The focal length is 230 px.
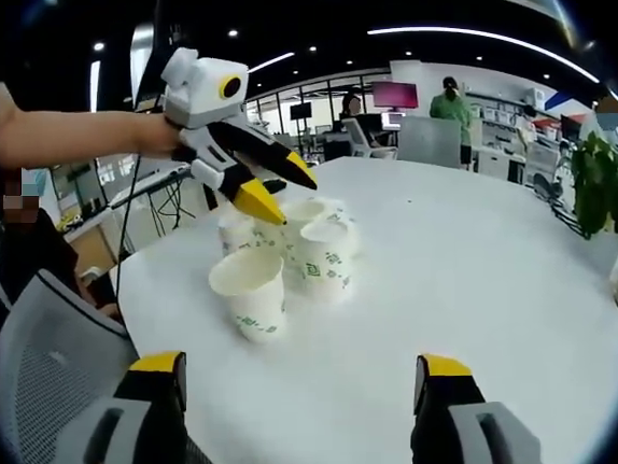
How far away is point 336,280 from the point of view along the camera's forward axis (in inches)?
9.84

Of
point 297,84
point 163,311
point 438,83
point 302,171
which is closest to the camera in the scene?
point 302,171

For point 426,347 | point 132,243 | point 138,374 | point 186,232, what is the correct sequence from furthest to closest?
point 132,243 → point 186,232 → point 426,347 → point 138,374

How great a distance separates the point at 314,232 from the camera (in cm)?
25.4

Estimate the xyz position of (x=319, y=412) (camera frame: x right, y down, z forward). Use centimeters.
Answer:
(1.0, 15.0, 14.5)

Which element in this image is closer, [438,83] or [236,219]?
[236,219]

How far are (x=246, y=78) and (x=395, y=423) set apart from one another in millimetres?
344

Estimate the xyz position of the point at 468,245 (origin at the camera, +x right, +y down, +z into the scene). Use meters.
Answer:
(0.288, 0.019, 0.334)

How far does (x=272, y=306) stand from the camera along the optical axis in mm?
195

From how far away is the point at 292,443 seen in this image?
12.0 cm

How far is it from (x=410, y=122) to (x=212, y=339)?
5.434ft

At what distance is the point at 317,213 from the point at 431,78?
5.11 metres

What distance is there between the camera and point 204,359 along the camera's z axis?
20.1cm

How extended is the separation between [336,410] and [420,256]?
263 millimetres

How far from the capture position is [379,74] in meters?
4.18

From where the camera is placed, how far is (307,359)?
0.650ft

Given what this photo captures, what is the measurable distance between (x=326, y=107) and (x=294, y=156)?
579.2 centimetres

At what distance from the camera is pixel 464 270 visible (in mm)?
280

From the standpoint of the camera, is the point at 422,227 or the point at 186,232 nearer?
the point at 422,227

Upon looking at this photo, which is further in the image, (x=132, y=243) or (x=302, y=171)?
(x=132, y=243)

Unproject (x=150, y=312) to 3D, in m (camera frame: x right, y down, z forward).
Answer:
(-0.243, 0.120, 0.268)

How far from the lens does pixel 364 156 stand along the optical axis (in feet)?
7.21

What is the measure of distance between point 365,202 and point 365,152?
5.919 feet
